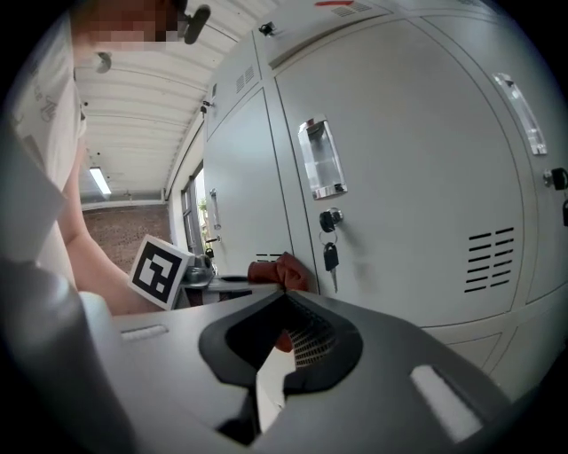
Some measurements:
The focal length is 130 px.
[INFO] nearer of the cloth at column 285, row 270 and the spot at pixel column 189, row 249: the cloth at column 285, row 270
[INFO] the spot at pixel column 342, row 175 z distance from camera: 0.132 m
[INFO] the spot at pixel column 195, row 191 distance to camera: 2.642 m
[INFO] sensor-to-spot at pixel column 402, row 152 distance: 0.092 m
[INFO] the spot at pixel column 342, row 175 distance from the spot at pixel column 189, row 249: 4.200 m
